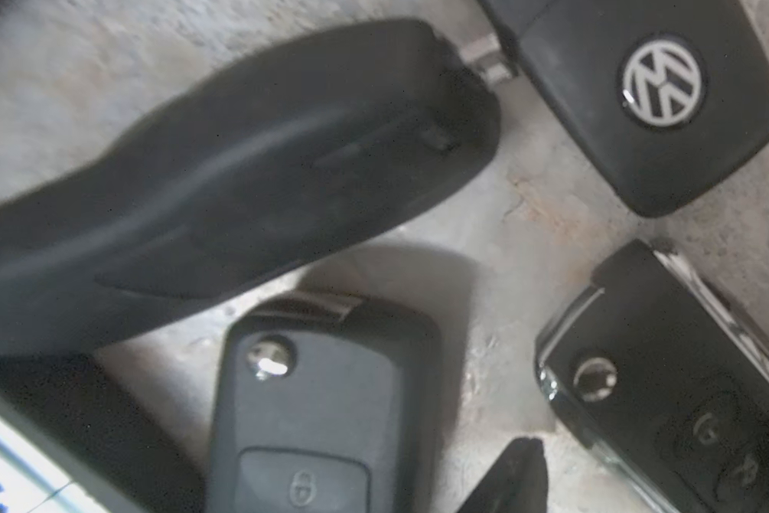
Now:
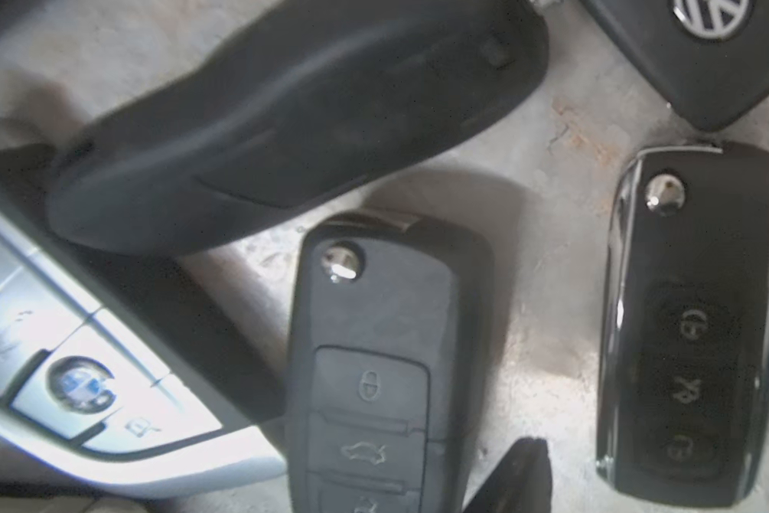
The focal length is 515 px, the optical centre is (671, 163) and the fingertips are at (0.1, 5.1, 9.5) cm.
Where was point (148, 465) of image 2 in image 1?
out of view
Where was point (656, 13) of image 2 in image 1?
[605, 98]
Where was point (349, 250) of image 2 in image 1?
[278, 345]
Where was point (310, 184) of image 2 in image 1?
[234, 274]
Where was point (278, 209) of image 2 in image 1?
[198, 300]
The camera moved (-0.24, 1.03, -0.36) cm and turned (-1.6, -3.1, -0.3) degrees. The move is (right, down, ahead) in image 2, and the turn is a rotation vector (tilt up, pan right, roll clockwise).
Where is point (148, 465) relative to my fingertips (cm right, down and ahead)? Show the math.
In image 1: out of view, so can't triangulate
Depth ~ 10.1 cm
Right of the camera ~ -10.3 cm
Down from the camera ~ 5.5 cm
From the fingertips = (right, down, depth) - fingertips = (-10.3, 5.5, 10.1) - (0.1, 5.1, 9.5) = (-10.4, 0.4, 0.6) cm
Would closing now pinch that exact spot? no
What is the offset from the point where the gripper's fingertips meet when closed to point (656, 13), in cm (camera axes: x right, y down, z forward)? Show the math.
In image 1: (605, 98)
Lens distortion: small, but non-square pixels can throw off triangulation
Depth ~ 8.5 cm
Right of the camera ~ -0.3 cm
Down from the camera ~ -2.3 cm
From the fingertips = (right, down, depth) - fingertips = (-0.3, -2.3, 8.5) - (0.1, 5.1, 9.5) = (-0.4, -7.4, -1.0) cm
Would closing now pinch that exact spot? no
